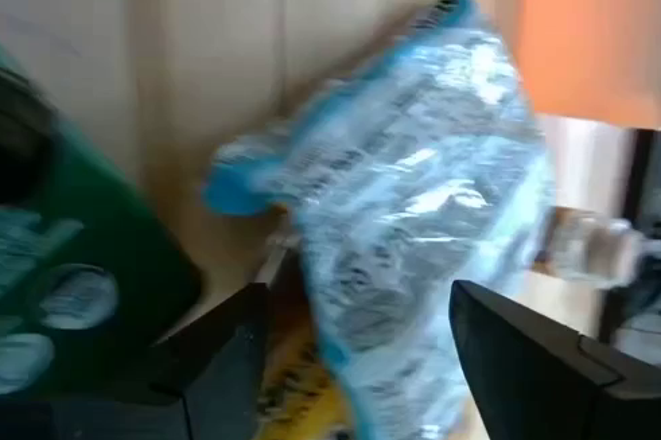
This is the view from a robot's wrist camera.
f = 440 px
can u tell if the silver-blue food packet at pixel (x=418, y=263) is left or right of gripper
=> Right
The green tin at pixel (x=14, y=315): left or right of the hand?
=> Left
